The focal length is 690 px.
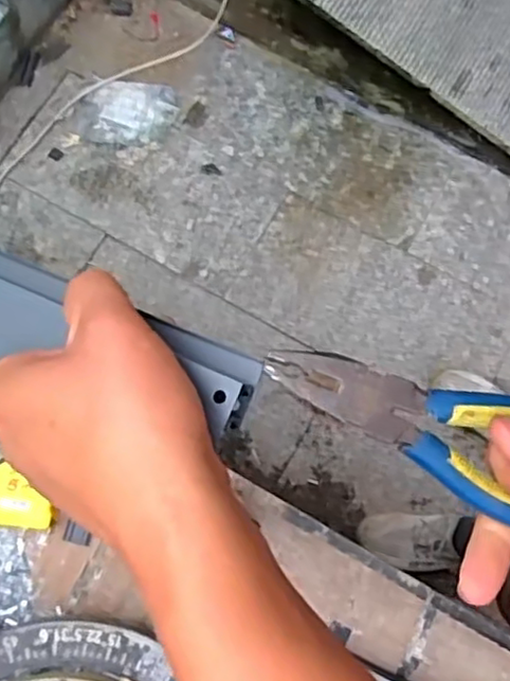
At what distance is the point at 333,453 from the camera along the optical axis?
4.564 feet

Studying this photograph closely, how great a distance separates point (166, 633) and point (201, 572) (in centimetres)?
2.5

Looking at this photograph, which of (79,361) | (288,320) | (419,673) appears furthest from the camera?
(288,320)

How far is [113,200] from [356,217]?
21.50 inches

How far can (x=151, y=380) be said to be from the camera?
0.278 m

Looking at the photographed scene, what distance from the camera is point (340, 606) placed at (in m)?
0.676

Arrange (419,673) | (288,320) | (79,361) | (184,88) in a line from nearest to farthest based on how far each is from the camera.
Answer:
1. (79,361)
2. (419,673)
3. (288,320)
4. (184,88)

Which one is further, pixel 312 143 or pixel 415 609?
pixel 312 143

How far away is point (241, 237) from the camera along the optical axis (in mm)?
1528

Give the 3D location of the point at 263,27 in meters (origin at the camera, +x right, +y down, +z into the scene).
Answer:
(0.024, -0.728, 1.599)

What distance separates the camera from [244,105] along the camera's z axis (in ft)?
5.300

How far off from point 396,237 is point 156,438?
4.306ft

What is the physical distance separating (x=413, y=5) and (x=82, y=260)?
903 millimetres

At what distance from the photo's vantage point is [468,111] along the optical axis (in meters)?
1.423

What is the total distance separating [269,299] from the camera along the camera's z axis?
4.885 feet

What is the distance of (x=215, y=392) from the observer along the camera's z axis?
312mm

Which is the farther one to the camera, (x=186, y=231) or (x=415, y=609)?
(x=186, y=231)

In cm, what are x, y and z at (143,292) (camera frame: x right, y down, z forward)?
(-23.2, -10.1, 148.3)

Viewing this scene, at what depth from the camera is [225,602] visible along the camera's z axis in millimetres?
246

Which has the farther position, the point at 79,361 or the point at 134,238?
the point at 134,238

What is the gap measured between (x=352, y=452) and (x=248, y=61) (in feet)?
3.133

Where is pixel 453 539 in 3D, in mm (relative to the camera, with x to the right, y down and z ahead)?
(369, 369, 1254)

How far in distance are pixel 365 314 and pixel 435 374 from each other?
0.639ft
